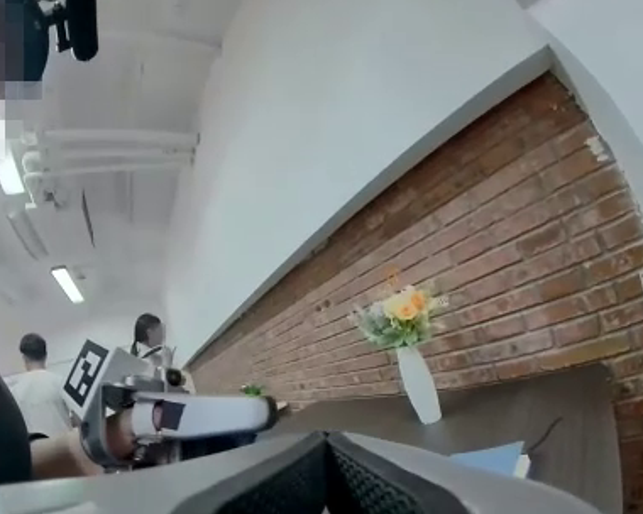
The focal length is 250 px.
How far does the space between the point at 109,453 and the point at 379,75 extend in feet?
3.04

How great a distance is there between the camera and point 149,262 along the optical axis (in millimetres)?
3703

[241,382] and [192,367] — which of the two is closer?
[241,382]

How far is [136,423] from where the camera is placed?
0.448ft

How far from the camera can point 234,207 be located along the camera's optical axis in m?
1.47

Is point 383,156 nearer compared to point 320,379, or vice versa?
point 383,156

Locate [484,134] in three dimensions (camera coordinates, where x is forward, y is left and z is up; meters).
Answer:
(0.603, -0.421, 0.341)

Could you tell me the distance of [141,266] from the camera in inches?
145.03

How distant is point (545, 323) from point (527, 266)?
0.499 feet

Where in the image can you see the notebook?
(496, 460)

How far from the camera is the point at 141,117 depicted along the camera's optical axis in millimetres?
1849

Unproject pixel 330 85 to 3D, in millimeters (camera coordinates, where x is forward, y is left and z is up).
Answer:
(836, -29, 593)

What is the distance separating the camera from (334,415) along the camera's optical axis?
0.90 metres

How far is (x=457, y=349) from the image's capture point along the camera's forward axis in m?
0.68

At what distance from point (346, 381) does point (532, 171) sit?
102.4 cm

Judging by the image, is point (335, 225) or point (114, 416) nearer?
point (114, 416)

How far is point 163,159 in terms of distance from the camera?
74.81 inches

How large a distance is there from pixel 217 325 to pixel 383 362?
1521mm
